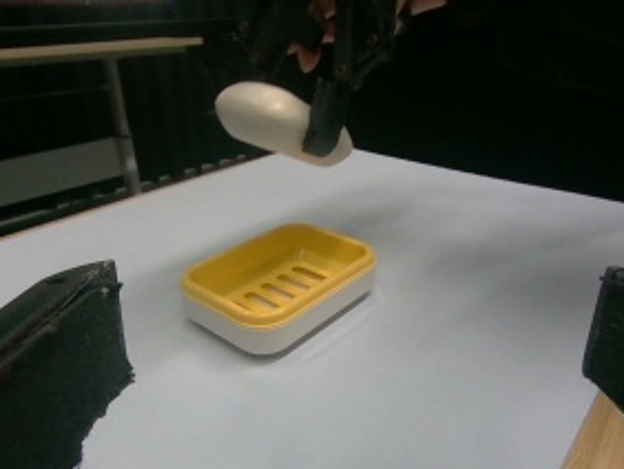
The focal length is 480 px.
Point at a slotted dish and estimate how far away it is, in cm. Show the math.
Location: (277, 284)
Edge pixels: (201, 325), (370, 248)
Size in pixels = √((370 − 201)² + (325 − 248)²) = 186 px
Physical size ≈ 13.6 cm
Depth = focal length × physical size / size in pixels = 480 × 13.6 / 186 = 35.1 cm
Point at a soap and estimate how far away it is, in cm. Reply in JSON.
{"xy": [277, 120], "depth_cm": 25.0}
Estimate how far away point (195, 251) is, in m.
0.447
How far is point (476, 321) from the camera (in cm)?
34.1
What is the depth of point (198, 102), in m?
2.329
